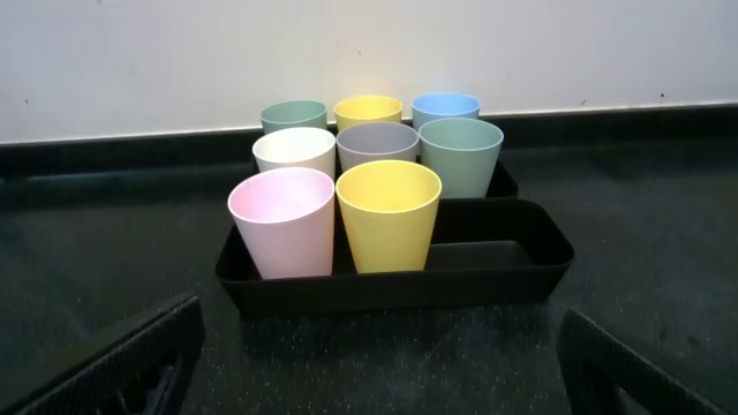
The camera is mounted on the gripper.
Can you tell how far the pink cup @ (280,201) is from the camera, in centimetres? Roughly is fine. 31 centimetres.
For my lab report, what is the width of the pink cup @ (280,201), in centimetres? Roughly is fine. 7 centimetres.
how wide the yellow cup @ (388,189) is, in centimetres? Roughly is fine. 6 centimetres.
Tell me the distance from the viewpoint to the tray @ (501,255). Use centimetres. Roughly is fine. 34 centimetres.
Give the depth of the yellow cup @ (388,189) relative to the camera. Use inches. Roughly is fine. 13 inches.
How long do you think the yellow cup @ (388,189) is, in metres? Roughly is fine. 0.09 metres.
